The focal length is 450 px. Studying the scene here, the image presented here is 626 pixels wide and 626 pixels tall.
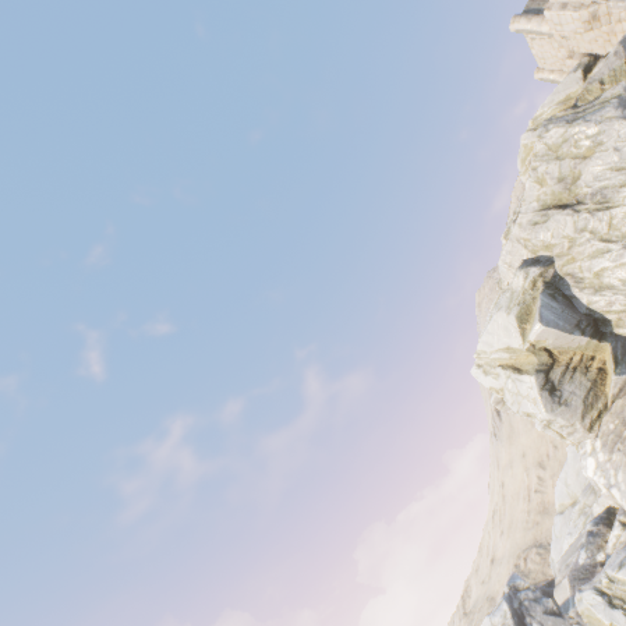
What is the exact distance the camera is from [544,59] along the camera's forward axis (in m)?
30.9

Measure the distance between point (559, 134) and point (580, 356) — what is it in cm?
1153

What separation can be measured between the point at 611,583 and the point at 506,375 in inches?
476

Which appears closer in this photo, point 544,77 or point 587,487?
point 587,487

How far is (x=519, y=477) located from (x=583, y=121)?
151ft

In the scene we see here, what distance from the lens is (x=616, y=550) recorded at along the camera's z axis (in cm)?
1731

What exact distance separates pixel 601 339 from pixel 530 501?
33.0 m

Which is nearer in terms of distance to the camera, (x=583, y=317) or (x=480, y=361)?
(x=583, y=317)

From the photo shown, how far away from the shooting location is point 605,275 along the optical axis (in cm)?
2004

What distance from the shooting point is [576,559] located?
1956 centimetres

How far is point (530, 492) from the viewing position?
155ft

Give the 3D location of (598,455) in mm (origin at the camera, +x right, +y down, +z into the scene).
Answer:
(14583, 7161, 21091)

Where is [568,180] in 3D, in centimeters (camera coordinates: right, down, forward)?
(1329, -677, 2174)

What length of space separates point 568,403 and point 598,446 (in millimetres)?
2473

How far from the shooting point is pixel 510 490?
182ft

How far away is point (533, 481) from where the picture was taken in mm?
47520

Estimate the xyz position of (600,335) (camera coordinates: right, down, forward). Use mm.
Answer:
(14717, 1135, 21223)

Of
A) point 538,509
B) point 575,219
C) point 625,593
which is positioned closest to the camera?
point 625,593

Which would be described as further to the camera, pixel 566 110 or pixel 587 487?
pixel 587 487

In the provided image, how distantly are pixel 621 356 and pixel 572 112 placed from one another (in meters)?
12.7

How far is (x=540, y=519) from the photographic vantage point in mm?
41645

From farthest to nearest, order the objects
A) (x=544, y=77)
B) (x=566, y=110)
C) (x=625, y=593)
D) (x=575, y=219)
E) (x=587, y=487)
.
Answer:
(x=544, y=77)
(x=587, y=487)
(x=566, y=110)
(x=575, y=219)
(x=625, y=593)

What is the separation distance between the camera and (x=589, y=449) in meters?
22.0
